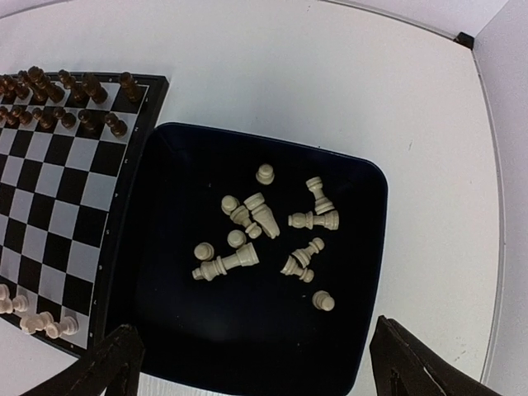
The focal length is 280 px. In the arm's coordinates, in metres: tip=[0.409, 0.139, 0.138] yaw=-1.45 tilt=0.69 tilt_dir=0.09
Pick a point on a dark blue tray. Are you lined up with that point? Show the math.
Dark blue tray: pixel (242, 333)
Going straight down, the gripper lands at: (252, 297)
Error right in the image ≈ -0.008 m
Error up in the image ≈ -0.031 m
Image right, in the arm's axes = (cos(yaw), sin(yaw)) = (cos(-1.45), sin(-1.45)) = (0.121, -0.993)
Image up, in the arm's axes = (-sin(yaw), cos(yaw)) = (0.993, 0.121)
Move = error right × image right + error up × image up = -0.008 × (0.121, -0.993) + (-0.031) × (0.993, 0.121) = (-0.032, 0.004) m
New position = tip + move = (0.409, 0.139) + (-0.032, 0.004) = (0.377, 0.143) m
Distance to move = √((-0.032)² + 0.004²) = 0.032 m
Lined up (within 0.02 m)? 0.032 ≥ 0.02, so no
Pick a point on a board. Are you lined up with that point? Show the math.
Board: pixel (67, 179)
Going straight down, the gripper lands at: (252, 297)
Error right in the image ≈ -0.176 m
Error up in the image ≈ 0.101 m
Image right, in the arm's axes = (cos(yaw), sin(yaw)) = (cos(-1.45), sin(-1.45)) = (0.121, -0.993)
Image up, in the arm's axes = (-sin(yaw), cos(yaw)) = (0.993, 0.121)
Move = error right × image right + error up × image up = -0.176 × (0.121, -0.993) + 0.101 × (0.993, 0.121) = (0.079, 0.187) m
New position = tip + move = (0.409, 0.139) + (0.079, 0.187) = (0.488, 0.326) m
Distance to move = √(0.079² + 0.187²) = 0.203 m
Lined up (within 0.02 m)? 0.203 ≥ 0.02, so no
